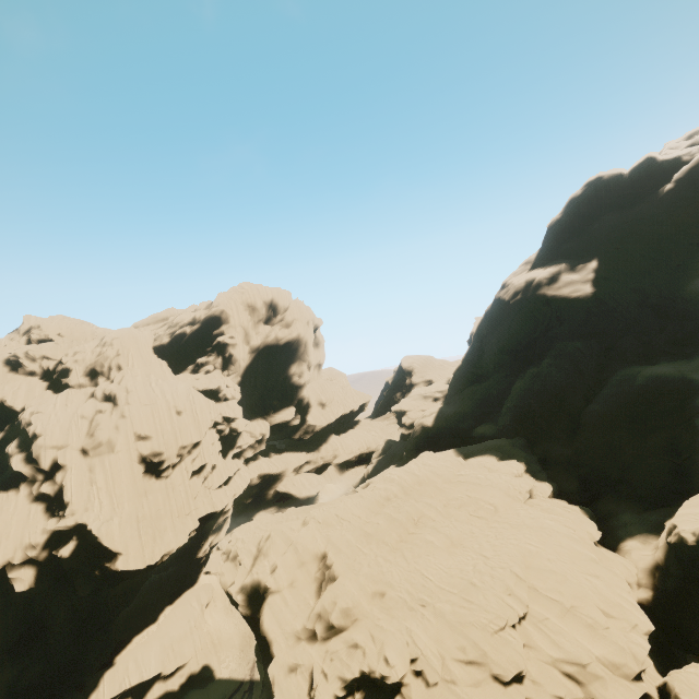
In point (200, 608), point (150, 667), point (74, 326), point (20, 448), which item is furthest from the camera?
point (74, 326)

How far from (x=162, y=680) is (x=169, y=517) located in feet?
57.9

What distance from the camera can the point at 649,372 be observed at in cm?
3178

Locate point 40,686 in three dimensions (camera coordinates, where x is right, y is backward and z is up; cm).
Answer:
(-3106, -3519, -3392)

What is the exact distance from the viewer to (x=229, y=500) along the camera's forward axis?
5428 cm

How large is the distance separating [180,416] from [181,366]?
16.0 metres

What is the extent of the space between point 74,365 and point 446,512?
58.0 meters

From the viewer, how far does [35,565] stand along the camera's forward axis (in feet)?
117

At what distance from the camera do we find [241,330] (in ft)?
226

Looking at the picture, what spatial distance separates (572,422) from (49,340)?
8492 cm

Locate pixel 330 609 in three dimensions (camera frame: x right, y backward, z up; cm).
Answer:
(-126, -2297, -1712)

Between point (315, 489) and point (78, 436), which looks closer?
point (78, 436)

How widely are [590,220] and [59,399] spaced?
7689cm

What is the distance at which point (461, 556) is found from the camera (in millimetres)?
23703

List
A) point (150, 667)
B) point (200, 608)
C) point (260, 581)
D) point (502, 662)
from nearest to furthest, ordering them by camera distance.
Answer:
point (502, 662) → point (260, 581) → point (150, 667) → point (200, 608)

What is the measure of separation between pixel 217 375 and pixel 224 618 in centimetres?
3673

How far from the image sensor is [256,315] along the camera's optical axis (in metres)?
72.0

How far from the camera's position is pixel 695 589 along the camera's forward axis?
19.7 m

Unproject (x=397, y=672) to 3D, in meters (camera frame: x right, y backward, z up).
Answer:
(2.42, -17.83, -16.46)

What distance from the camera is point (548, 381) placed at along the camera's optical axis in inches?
1453

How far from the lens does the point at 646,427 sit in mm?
29812

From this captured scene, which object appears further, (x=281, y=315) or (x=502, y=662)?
(x=281, y=315)
